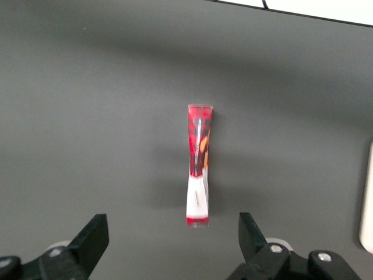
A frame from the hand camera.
What's the distance to point <347, 69> from the camera position? I need it in cm. Answer in a sentence.
Answer:
Seen from the camera, point <347, 69> lies at a depth of 46.3 cm.
Is the box at <198, 165> more than 20 cm from where the picture was taken? (Y/N)
Answer:
Y
What's the z-distance of point <95, 44> from the camera? I need it in cm. Answer in a sentence.
Answer:
The z-distance from the camera to point <95, 44> is 46.6 cm.
How far off is point <347, 69> from the box at <198, 165>? I need it in cm. Answer in a sentence.
Answer:
The box at <198, 165> and point <347, 69> sit about 37.3 cm from each other.
Report the point-to-point distance between point <104, 199> and point <95, 44>. I need it in cm. Answer in a sentence.
Answer:
The estimated distance from point <95, 44> to point <104, 199> is 33.4 cm.
Which is closer to the camera if you compare point <323, 135> and point <80, 240>? Answer in a sentence.
Answer:
Comparing how far point <323, 135> and point <80, 240> are from the camera, the nearer is point <80, 240>.
how far away is point <351, 199> from the camera in this shot
I need it in cm. Answer in a sentence.
Answer:
Point <351, 199> appears at a camera distance of 49.6 cm.
what is distance of point <104, 199> to the camera
I need it in cm. Answer in a sentence.
Answer:
By my estimate, point <104, 199> is 50.7 cm from the camera.
